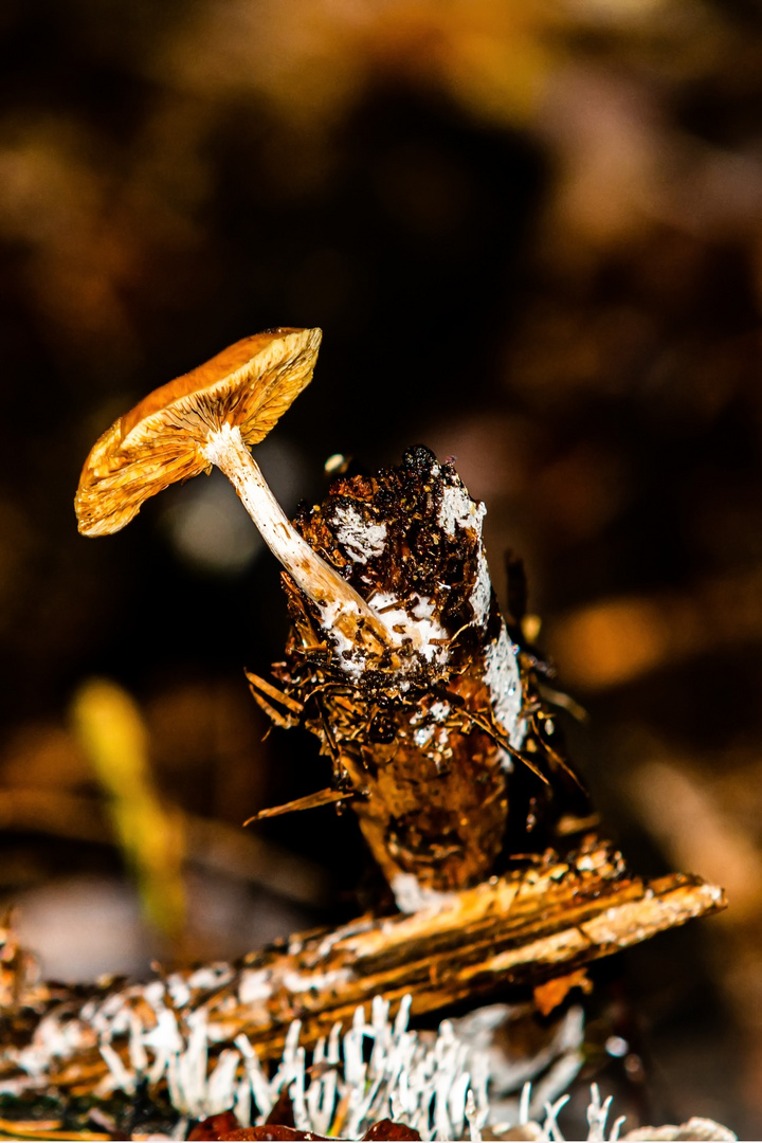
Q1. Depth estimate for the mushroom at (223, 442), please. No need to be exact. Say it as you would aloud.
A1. fifty-nine millimetres

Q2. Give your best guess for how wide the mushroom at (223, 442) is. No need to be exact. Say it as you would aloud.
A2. twenty-four millimetres

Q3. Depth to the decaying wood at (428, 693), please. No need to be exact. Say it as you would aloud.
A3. sixty-two millimetres

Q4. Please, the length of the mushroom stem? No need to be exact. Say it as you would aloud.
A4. twenty-two millimetres

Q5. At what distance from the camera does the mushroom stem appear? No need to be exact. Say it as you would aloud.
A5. fifty-nine millimetres

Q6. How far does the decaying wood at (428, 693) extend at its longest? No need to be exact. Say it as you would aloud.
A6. thirty-five millimetres

